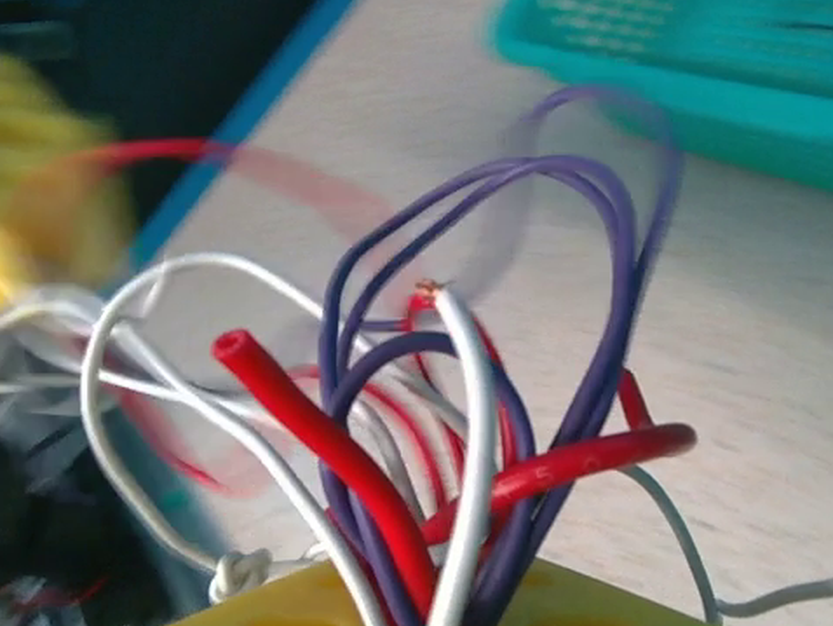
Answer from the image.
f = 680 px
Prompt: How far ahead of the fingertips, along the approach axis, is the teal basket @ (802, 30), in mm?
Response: That'd be 344 mm.

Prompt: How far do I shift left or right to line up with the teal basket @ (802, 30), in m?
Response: Just about 0.208 m right.

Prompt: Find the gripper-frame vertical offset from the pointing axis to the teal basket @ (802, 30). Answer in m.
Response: Move the gripper 0.053 m up.

